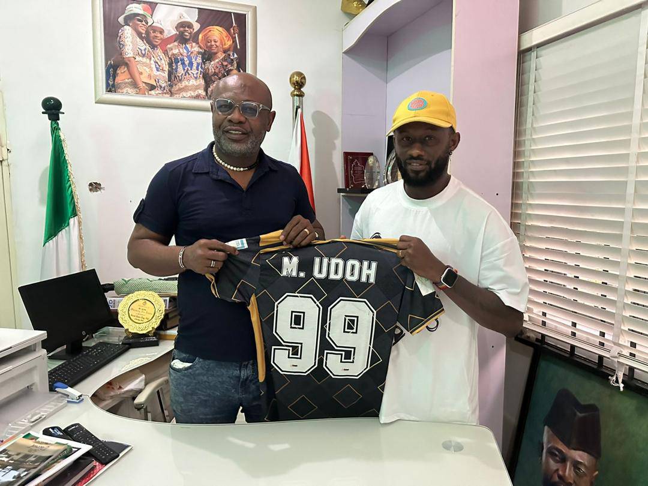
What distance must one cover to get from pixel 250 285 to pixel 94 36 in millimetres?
2093

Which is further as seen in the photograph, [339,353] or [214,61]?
[214,61]

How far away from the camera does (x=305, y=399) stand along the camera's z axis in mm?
1385

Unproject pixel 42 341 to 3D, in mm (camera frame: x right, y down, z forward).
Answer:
(-1206, 422, 1898)

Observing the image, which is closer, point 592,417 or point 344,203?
point 592,417

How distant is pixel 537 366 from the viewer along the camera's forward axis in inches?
79.1

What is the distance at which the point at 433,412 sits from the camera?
4.49 feet

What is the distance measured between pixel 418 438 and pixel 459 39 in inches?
60.5

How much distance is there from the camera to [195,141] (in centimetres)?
278

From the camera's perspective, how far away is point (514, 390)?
218cm

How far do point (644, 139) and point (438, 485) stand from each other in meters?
1.34

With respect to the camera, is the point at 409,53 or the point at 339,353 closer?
the point at 339,353

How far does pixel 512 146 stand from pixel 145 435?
5.95 ft

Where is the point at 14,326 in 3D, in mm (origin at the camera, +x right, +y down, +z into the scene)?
(-1828, 495, 2621)

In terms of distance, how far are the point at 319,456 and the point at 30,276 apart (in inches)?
89.0

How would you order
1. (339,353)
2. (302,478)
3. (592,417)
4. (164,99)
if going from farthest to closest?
1. (164,99)
2. (592,417)
3. (339,353)
4. (302,478)

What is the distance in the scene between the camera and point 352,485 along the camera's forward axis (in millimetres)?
1115

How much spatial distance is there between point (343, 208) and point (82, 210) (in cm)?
164

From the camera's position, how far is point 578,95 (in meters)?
1.77

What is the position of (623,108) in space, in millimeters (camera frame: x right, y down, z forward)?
(1079, -485, 1597)

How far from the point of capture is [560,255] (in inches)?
74.0

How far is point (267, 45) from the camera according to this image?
2.82 m

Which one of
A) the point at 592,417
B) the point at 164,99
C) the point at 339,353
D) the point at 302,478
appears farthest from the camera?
the point at 164,99
